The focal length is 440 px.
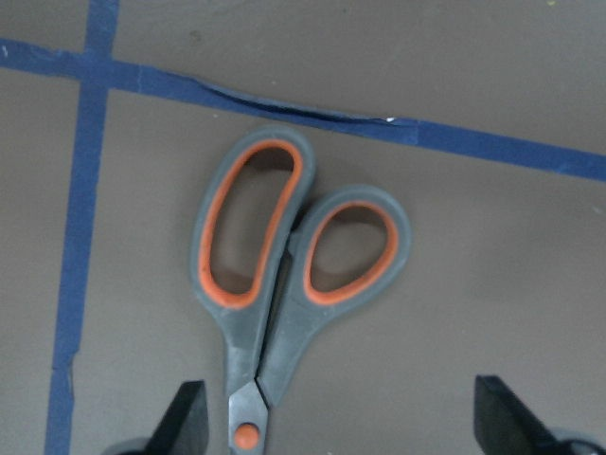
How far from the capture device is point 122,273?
0.552 ft

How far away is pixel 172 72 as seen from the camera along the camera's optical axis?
0.516ft

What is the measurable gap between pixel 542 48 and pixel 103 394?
0.709 ft

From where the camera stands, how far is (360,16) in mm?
158

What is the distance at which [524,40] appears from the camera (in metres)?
0.16

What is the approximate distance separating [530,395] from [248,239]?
137mm

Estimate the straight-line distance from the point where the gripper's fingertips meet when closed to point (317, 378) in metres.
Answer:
0.02

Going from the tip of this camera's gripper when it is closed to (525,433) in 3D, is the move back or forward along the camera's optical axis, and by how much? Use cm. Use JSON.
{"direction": "back", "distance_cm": 4.9}

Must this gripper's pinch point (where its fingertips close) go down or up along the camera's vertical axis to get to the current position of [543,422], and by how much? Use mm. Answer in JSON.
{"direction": "down", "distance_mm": 26}

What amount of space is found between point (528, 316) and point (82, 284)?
0.586ft

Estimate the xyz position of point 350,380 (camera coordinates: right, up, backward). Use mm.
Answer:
(19, -62, -181)

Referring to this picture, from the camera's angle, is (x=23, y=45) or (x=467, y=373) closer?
(x=23, y=45)

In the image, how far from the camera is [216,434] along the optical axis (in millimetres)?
182

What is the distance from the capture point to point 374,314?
17.7cm

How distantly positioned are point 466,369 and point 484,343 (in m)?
0.01

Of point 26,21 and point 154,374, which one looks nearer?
point 26,21

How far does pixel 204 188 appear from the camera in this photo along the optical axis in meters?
0.17

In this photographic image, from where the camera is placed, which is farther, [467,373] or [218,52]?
[467,373]

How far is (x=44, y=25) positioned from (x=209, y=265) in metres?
0.10

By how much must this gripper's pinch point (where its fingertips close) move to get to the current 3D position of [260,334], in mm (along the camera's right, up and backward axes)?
(-29, 18, -6)

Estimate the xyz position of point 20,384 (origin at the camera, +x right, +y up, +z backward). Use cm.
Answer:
(-11.3, -6.2, -17.3)

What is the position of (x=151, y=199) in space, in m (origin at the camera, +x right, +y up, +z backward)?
(-0.057, 0.011, -0.164)

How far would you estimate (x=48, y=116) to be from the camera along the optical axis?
0.516ft

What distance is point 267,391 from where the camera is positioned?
0.564 feet

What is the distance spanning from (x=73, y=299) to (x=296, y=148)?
0.10 m
